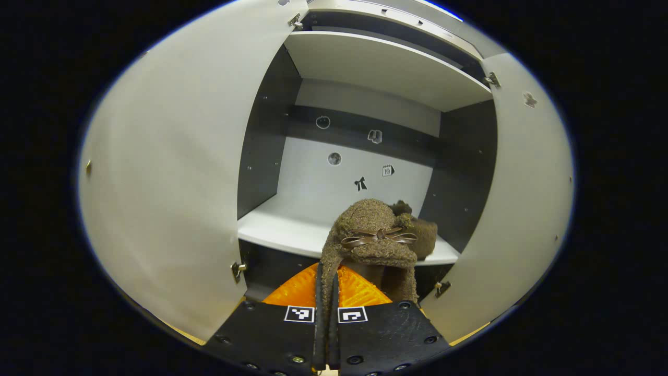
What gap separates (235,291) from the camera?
246mm

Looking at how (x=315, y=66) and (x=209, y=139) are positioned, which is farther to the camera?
(x=315, y=66)

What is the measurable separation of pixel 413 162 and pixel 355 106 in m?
0.272

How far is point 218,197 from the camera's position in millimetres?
199

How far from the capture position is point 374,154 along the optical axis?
1.608ft

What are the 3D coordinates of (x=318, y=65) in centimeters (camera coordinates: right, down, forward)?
(-3.9, -39.5, 33.9)

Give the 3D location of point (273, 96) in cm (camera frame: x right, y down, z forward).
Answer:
(-12.9, -23.2, 29.5)

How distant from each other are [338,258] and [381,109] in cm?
49.4

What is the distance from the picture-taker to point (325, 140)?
18.98 inches

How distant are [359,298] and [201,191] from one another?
8.05 inches

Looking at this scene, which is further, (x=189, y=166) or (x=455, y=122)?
(x=455, y=122)

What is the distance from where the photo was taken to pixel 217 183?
0.625 feet

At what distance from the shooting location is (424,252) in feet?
0.757

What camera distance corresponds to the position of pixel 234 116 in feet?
0.601

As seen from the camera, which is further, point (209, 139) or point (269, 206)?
point (269, 206)

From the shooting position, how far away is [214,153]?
16.9cm

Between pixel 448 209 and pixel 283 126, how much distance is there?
1.737 feet
